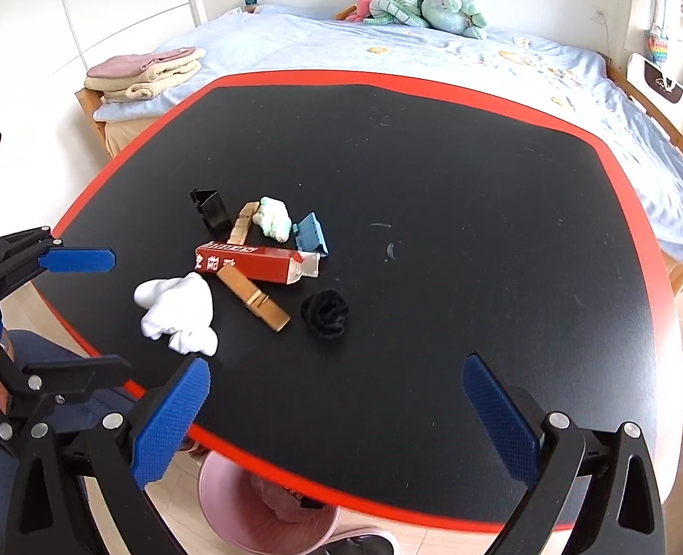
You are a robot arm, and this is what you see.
**Question:** Is a black clip visible? Yes or no?
**Answer:** Yes.

**Question:** Locate a blue clip with one point.
**Answer:** (312, 235)

**Question:** Find the distance between the wooden clothespin @ (254, 299) and the camera. Answer in a sentence.
**Answer:** The wooden clothespin @ (254, 299) sits 0.19 meters from the camera.

**Question:** Give a pixel on a green-white wad, and its distance along the optical axis in meters.
**Answer:** (274, 217), 0.22 meters

**Question:** In this picture, how far from the camera is the surface at (205, 102)? Answer in a sentence.
**Answer:** In this image, the depth of the surface at (205, 102) is roughly 0.41 meters.

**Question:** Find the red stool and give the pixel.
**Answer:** I don't see a red stool.

